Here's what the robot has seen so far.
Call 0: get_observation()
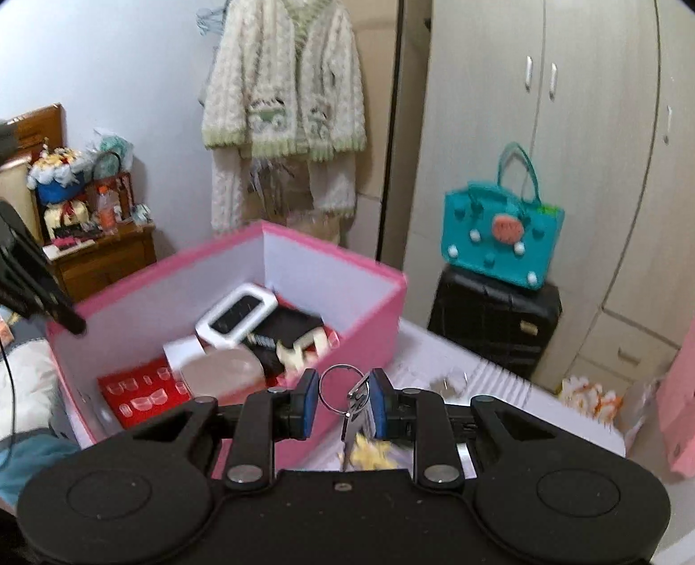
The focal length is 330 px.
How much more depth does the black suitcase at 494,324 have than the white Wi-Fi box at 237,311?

Depth difference is 44.1 cm.

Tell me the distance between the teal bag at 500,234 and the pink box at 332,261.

Estimated: 56.7 cm.

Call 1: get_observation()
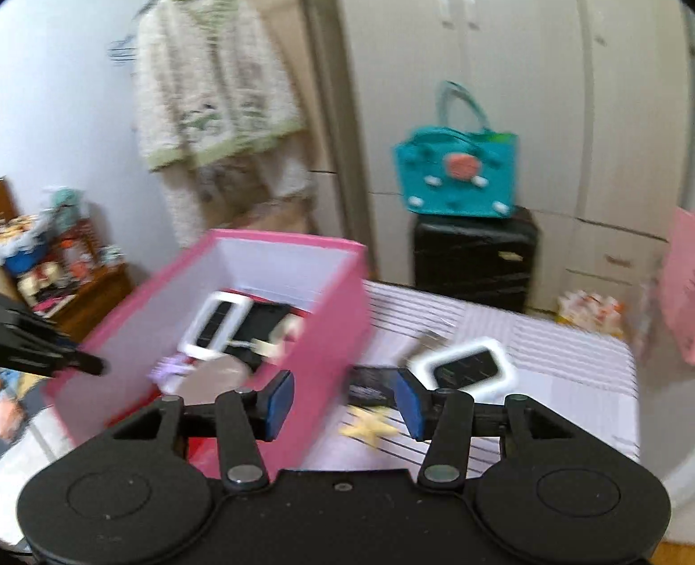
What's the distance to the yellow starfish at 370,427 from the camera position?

27.3 cm, roughly.

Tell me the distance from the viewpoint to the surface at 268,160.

I'd say 124.0 cm.

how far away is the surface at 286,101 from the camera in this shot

Around 103.5 cm.

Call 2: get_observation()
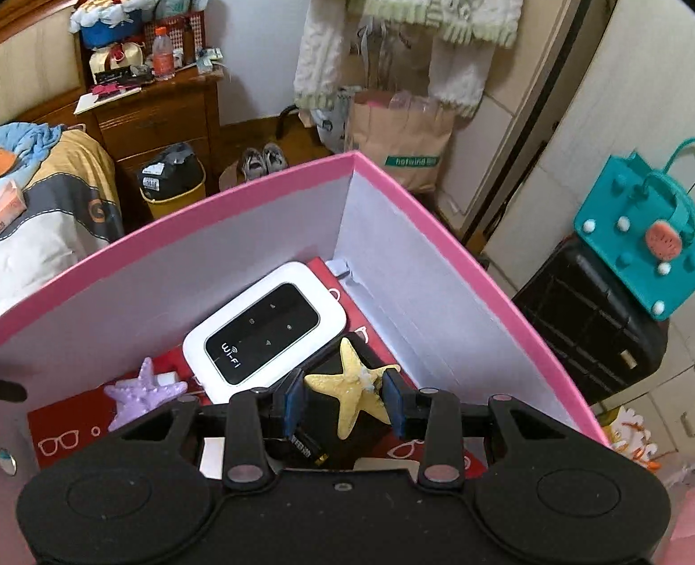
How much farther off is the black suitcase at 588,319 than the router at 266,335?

The black suitcase at 588,319 is farther by 37.5 cm.

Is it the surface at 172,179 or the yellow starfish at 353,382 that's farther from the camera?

It would be the surface at 172,179.

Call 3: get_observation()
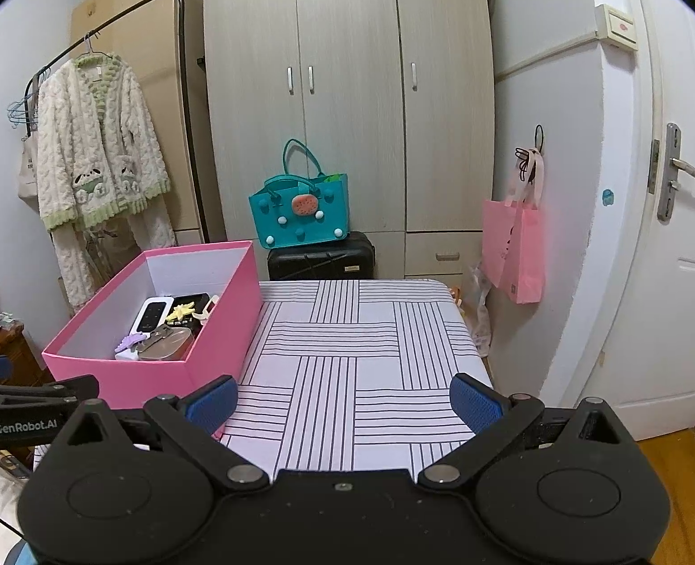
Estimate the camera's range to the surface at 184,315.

Its depth is about 45.9 cm.

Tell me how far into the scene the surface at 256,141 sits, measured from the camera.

It's about 111.8 cm away.

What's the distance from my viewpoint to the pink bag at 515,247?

Roughly 84.4 cm from the viewpoint.

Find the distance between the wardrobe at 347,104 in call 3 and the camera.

Approximately 106.2 cm.

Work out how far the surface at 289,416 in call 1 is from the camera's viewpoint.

Depth: 23.6 cm.

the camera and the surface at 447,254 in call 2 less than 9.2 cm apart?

No.

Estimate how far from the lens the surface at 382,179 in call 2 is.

Approximately 17.5 cm.

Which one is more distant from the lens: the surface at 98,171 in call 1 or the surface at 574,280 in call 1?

Looks like the surface at 98,171 in call 1.

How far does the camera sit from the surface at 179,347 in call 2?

Its depth is about 20.1 cm.

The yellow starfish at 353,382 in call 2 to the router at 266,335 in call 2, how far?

Roughly 7.7 cm in a straight line.

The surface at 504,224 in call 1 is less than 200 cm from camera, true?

Yes.

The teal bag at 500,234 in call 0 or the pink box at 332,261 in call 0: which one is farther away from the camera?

The farther one is the teal bag.

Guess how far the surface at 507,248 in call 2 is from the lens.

Roughly 97.6 cm from the viewpoint.

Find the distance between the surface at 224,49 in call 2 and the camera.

About 101.3 cm.

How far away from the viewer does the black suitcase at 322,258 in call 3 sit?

The camera is 108.5 cm from the black suitcase at 322,258 in call 3.

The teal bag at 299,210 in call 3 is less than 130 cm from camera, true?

Yes.

